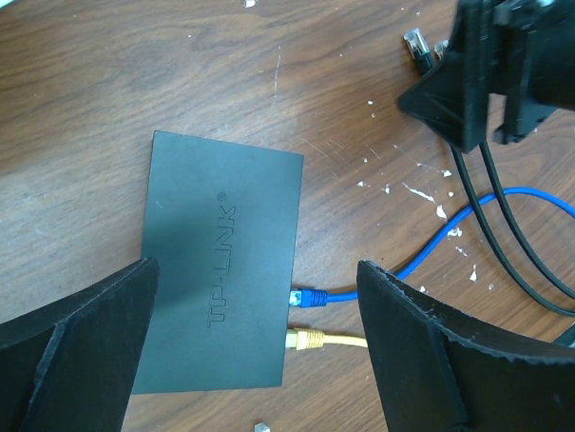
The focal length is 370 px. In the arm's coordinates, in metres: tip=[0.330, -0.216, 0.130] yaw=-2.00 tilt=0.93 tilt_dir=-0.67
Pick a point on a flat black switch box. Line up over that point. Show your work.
Flat black switch box: at (216, 261)
Where the gripper would land: (218, 251)
Offset right in the picture ≈ -0.001 m
Offset up in the picture ≈ -0.005 m
Picture right, in the arm's axes = (cos(yaw), sin(yaw)) = (cos(-2.00), sin(-2.00)) = (-0.416, -0.909)
Picture up, in the arm's axes = (-sin(yaw), cos(yaw)) = (0.909, -0.416)
Move = offset right * picture right + offset up * picture up = -0.001 * (-0.416, -0.909) + (-0.005) * (0.909, -0.416) = (-0.004, 0.003) m
Target = tip + move = (0.330, -0.216) + (-0.004, 0.003) = (0.326, -0.213) m
Distance to move = sqrt((-0.004)^2 + 0.003^2) = 0.005 m
Lined up to begin with (within 0.02 m)? 0.005 < 0.02, so yes
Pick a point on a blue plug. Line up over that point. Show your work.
Blue plug: at (308, 297)
Where the gripper would land: (218, 251)
Offset right in the picture ≈ 0.067 m
Offset up in the picture ≈ -0.034 m
Picture right, in the arm's axes = (cos(yaw), sin(yaw)) = (cos(-2.00), sin(-2.00)) = (-0.416, -0.909)
Picture up, in the arm's axes = (-sin(yaw), cos(yaw)) = (0.909, -0.416)
Move = offset right * picture right + offset up * picture up = 0.067 * (-0.416, -0.909) + (-0.034) * (0.909, -0.416) = (-0.059, -0.047) m
Target = tip + move = (0.330, -0.216) + (-0.059, -0.047) = (0.271, -0.263) m
Distance to move = sqrt((-0.059)^2 + (-0.047)^2) = 0.075 m
Lined up to begin with (within 0.02 m)? 0.075 >= 0.02, so no
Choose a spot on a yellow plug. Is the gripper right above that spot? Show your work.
Yellow plug: at (307, 338)
Where the gripper would land: (218, 251)
Offset right in the picture ≈ 0.066 m
Offset up in the picture ≈ -0.063 m
Picture right, in the arm's axes = (cos(yaw), sin(yaw)) = (cos(-2.00), sin(-2.00)) = (-0.416, -0.909)
Picture up, in the arm's axes = (-sin(yaw), cos(yaw)) = (0.909, -0.416)
Move = offset right * picture right + offset up * picture up = 0.066 * (-0.416, -0.909) + (-0.063) * (0.909, -0.416) = (-0.085, -0.034) m
Target = tip + move = (0.330, -0.216) + (-0.085, -0.034) = (0.245, -0.250) m
Distance to move = sqrt((-0.085)^2 + (-0.034)^2) = 0.092 m
Lined up (within 0.02 m)? 0.092 >= 0.02, so no
